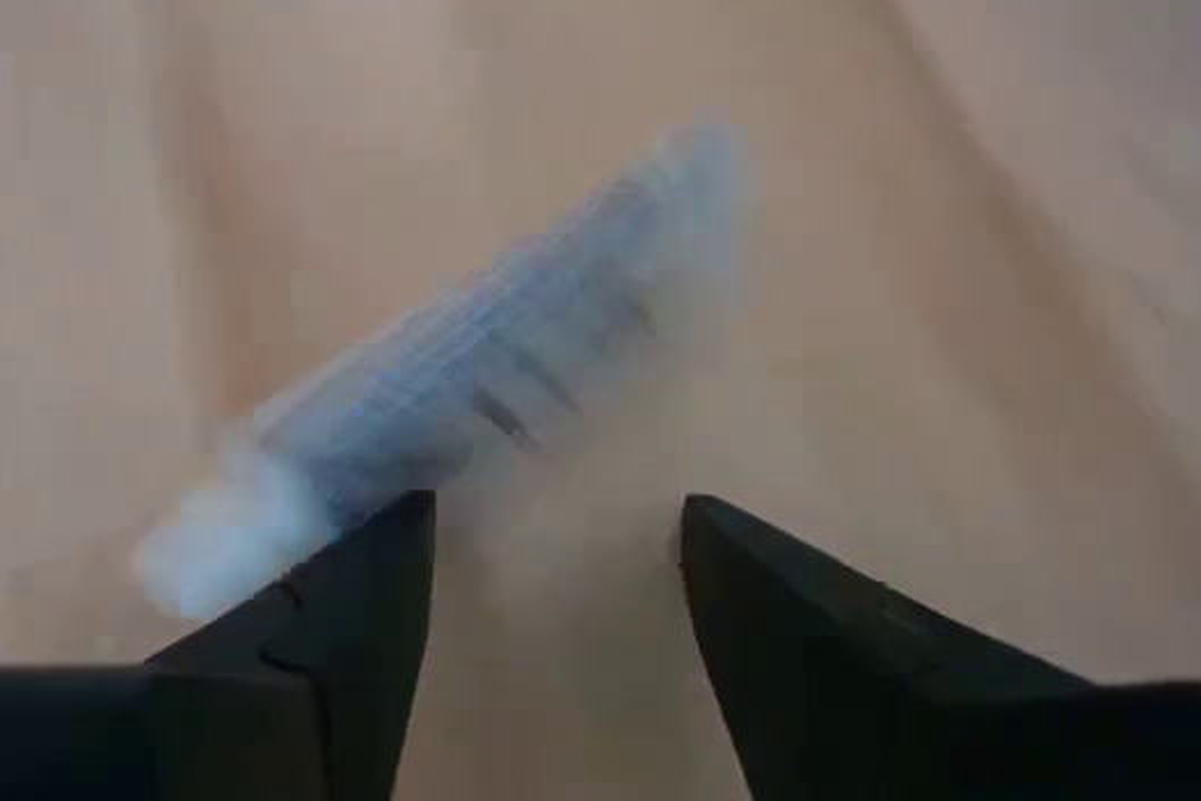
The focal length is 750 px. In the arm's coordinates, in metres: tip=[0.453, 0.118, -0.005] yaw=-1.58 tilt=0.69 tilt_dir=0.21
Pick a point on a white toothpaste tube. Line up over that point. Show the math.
White toothpaste tube: pixel (465, 378)
Where the gripper would land: (576, 521)
Offset right in the picture ≈ -0.016 m
Offset up in the picture ≈ 0.024 m
Picture right, in the arm's axes = (cos(yaw), sin(yaw)) = (cos(-1.58), sin(-1.58)) = (-0.009, -1.000)
Picture up, in the arm's axes = (-sin(yaw), cos(yaw)) = (1.000, -0.009)
Move = offset right · picture right + offset up · picture up = -0.016 · (-0.009, -1.000) + 0.024 · (1.000, -0.009) = (0.024, 0.016) m
Target = tip + move = (0.453, 0.118) + (0.024, 0.016) = (0.477, 0.134) m
Length of the move = √(0.024² + 0.016²) = 0.029 m
Lined up already (within 0.02 m)? 0.029 ≥ 0.02, so no
